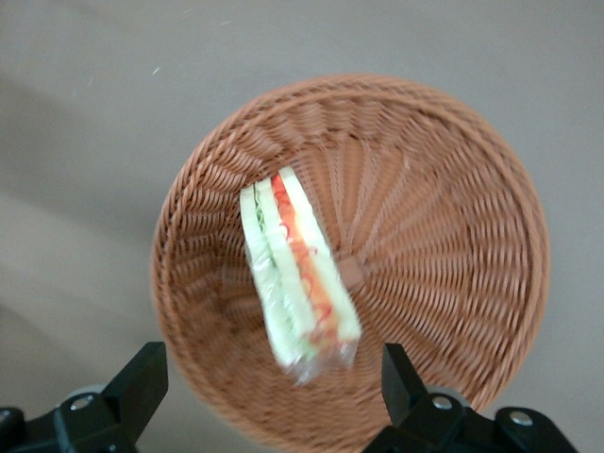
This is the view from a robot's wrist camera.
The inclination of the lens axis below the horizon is 84 degrees.
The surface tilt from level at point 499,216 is 52 degrees.
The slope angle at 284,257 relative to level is 47 degrees.
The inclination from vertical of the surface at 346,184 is 85 degrees.
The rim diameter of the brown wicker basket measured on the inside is 27.1 centimeters.
